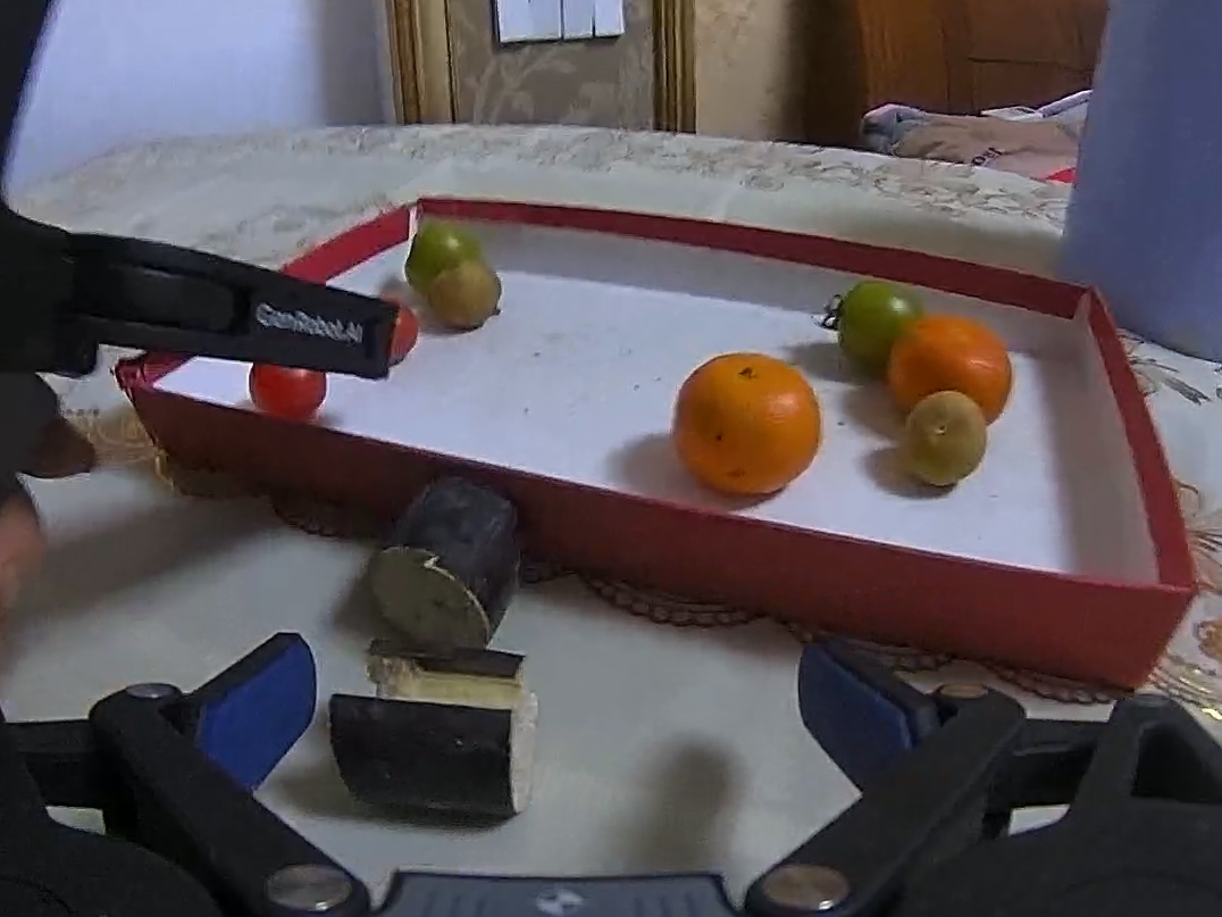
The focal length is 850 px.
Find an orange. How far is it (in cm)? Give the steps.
Location: (747, 413)
Edge pixels: (672, 424), (820, 424)
Span in the image = 820 - 672 = 148 px
Actual span: about 4.2 cm
Depth = focal length * actual span / span in the image = 850 * 4.2 / 148 = 24.1 cm
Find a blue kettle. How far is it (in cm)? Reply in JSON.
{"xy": [1202, 218], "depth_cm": 29.8}
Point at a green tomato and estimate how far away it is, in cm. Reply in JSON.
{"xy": [873, 315], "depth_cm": 28.6}
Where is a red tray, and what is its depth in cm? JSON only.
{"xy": [1076, 545], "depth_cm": 21.3}
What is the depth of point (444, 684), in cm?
15.1
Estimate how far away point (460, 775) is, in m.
0.143
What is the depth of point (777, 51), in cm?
114.9
